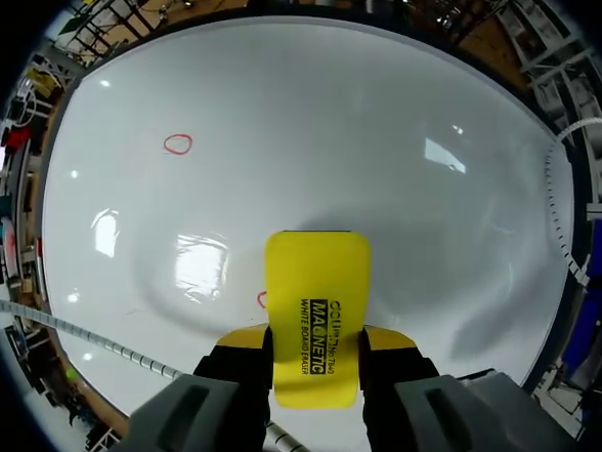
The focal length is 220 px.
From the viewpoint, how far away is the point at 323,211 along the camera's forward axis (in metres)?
0.138

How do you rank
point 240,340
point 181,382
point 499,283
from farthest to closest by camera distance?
point 499,283
point 240,340
point 181,382

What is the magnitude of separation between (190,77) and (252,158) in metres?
0.114

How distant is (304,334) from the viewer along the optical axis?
90mm

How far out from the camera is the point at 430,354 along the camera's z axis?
0.133 metres

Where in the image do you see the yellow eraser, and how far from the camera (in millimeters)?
(316, 305), 90 millimeters

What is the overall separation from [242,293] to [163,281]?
7.3cm

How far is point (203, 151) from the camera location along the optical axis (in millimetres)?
144

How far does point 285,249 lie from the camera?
0.301 ft

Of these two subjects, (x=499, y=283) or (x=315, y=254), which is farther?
(x=499, y=283)

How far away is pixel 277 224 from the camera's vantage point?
14.0cm

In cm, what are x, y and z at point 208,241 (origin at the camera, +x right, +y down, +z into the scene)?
(-6.6, 1.0, 14.4)

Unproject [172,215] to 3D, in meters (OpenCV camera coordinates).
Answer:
(-0.100, -0.009, 0.146)

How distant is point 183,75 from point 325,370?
254mm

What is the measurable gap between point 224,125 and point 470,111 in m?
0.208

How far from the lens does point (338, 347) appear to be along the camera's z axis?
0.089 metres

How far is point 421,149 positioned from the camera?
0.433ft
